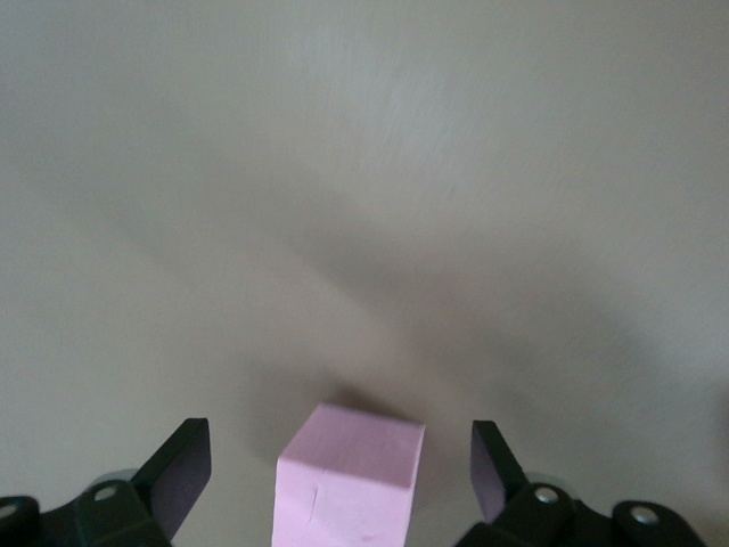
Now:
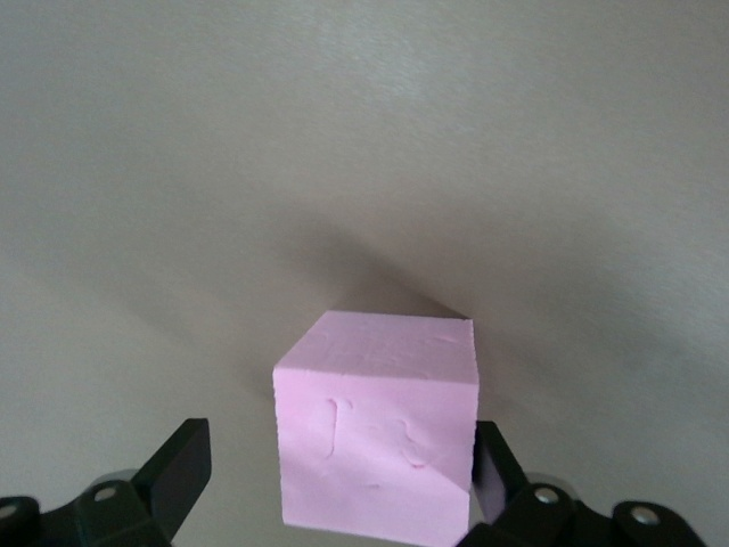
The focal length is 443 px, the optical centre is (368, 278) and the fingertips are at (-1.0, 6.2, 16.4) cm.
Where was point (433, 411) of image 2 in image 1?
[380, 504]
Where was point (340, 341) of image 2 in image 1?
[325, 438]
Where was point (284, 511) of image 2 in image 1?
out of view
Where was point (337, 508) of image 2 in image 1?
out of view
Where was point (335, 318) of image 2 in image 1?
[325, 413]
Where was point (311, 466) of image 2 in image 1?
[295, 527]
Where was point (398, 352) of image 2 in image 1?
[364, 454]
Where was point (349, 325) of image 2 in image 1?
[334, 422]
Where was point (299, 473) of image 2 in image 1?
[286, 530]
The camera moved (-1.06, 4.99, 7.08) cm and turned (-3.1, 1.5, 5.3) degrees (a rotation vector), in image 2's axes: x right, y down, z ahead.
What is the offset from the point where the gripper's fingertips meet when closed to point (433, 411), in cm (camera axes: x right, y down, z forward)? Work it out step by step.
Match in image 1: (380, 504)
Lens distortion: small
With the camera's turn undone = (380, 504) rotated by (3.1, -1.5, -5.3) degrees = (387, 473)
Shift in y = 473 - 411 = 62 px
Pixels from centre = 473 - 278 = 195 px
Depth = (focal length * move down - pixels from centre * move ahead) / shift = (443 * 4.99 - 195 * 7.08) / 62 = (2210.57 - 1380.6) / 62 = 829.97 / 62 = 13.4 cm
Right of the camera = (x - centre x) * depth / focal length = (433 - 368) * 13.4 / 443 = 2.0 cm
Down from the camera = (y - centre y) * depth / focal length = (411 - 278) * 13.4 / 443 = 4.0 cm
Offset = (right, down, depth) - fingertips = (2.0, 4.0, 13.4) - (-1.0, 6.2, 16.4) = (3.0, -2.2, -3.0) cm
Between the fingers? no
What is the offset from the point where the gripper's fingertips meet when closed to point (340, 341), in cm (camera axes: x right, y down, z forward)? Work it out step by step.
Match in image 1: (325, 438)
Lens distortion: small
With the camera's turn undone = (325, 438) rotated by (3.1, -1.5, -5.3) degrees = (328, 416)
Shift in y = 416 - 341 = 75 px
Pixels from centre = 416 - 278 = 138 px
Depth = (focal length * move down - pixels from centre * move ahead) / shift = (443 * 4.99 - 138 * 7.08) / 75 = (2210.57 - 977.04) / 75 = 1233.53 / 75 = 16.4 cm
Right of the camera = (x - centre x) * depth / focal length = (340 - 368) * 16.4 / 443 = -1.0 cm
Down from the camera = (y - centre y) * depth / focal length = (341 - 278) * 16.4 / 443 = 2.3 cm
Offset = (right, down, depth) - fingertips = (-1.0, 2.3, 16.4) - (-1.0, 6.2, 16.4) = (0.0, -3.9, 0.0) cm
Between the fingers? no
